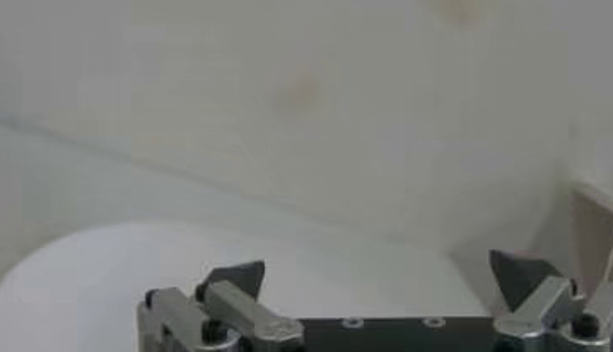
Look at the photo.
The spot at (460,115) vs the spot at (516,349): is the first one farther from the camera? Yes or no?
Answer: Yes
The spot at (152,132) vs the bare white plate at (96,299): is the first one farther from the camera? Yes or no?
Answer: Yes
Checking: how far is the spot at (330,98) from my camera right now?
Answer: 70.6 cm
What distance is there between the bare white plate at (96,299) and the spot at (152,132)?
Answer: 33.4 cm
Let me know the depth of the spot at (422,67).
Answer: 70.4 cm
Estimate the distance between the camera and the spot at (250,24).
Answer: 67.8 cm
